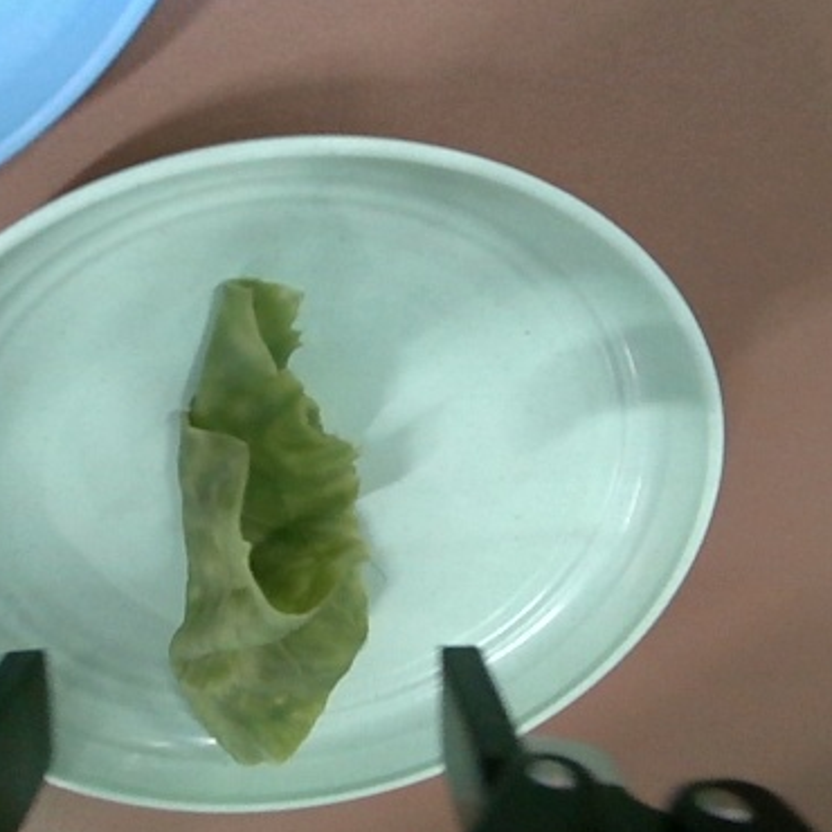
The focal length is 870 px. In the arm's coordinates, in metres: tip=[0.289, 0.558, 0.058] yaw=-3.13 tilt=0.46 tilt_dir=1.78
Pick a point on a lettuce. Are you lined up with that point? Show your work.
Lettuce: pixel (266, 525)
Spot straight below the gripper: (240, 574)
Offset right in the picture ≈ 0.006 m
Offset up in the picture ≈ 0.003 m
Picture right, in the arm's axes = (cos(yaw), sin(yaw)) = (cos(-3.13), sin(-3.13)) = (-1.000, -0.012)
Picture up, in the arm's axes = (-sin(yaw), cos(yaw)) = (0.012, -1.000)
Move = offset right × picture right + offset up × picture up = 0.006 × (-1.000, -0.012) + 0.003 × (0.012, -1.000) = (-0.006, -0.003) m
New position = tip + move = (0.289, 0.558) + (-0.006, -0.003) = (0.283, 0.555) m
Distance to move = √((-0.006)² + (-0.003)²) = 0.007 m
Lined up (within 0.02 m)? 0.007 < 0.02, so yes
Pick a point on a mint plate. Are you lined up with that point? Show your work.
Mint plate: pixel (570, 356)
Spot straight below the gripper: (240, 574)
Offset right in the picture ≈ 0.072 m
Offset up in the picture ≈ 0.038 m
Picture right, in the arm's axes = (cos(yaw), sin(yaw)) = (cos(-3.13), sin(-3.13)) = (-1.000, -0.012)
Picture up, in the arm's axes = (-sin(yaw), cos(yaw)) = (0.012, -1.000)
Move = offset right × picture right + offset up × picture up = 0.072 × (-1.000, -0.012) + 0.038 × (0.012, -1.000) = (-0.072, -0.039) m
New position = tip + move = (0.289, 0.558) + (-0.072, -0.039) = (0.217, 0.519) m
Distance to move = √((-0.072)² + (-0.039)²) = 0.082 m
Lined up (within 0.02 m)? 0.082 ≥ 0.02, so no
